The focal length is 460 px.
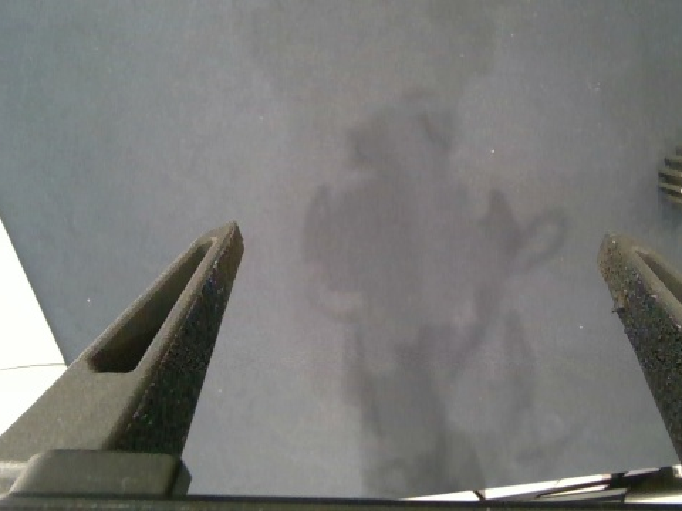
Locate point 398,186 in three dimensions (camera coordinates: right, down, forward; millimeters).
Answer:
(36, -43, 285)

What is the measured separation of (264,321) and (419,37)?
0.675ft

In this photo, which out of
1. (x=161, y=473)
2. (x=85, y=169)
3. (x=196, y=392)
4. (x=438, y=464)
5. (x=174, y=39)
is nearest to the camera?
(x=161, y=473)

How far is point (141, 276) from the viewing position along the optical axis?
1.059 ft

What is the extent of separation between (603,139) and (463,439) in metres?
0.23

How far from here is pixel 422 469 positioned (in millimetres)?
344

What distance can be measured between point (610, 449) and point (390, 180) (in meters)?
0.26

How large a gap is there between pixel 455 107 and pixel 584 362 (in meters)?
0.20

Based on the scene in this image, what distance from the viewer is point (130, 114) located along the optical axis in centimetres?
29.1

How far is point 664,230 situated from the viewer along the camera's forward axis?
27.2 centimetres

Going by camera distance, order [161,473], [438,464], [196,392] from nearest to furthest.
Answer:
[161,473] < [196,392] < [438,464]

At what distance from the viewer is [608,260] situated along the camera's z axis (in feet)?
0.38

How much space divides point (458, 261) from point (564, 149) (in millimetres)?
94

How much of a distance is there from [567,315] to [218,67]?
27.0 centimetres

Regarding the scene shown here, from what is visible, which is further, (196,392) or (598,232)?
(598,232)

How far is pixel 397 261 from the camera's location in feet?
0.98

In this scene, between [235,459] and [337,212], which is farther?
[235,459]

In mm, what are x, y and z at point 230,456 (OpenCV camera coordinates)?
(-83, 154, 361)

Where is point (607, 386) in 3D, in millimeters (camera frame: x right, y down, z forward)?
(187, 93, 307)

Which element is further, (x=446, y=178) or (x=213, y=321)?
(x=446, y=178)

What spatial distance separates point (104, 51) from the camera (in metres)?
0.28

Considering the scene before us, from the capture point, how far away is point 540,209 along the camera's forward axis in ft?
0.91

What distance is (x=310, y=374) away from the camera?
33.2cm
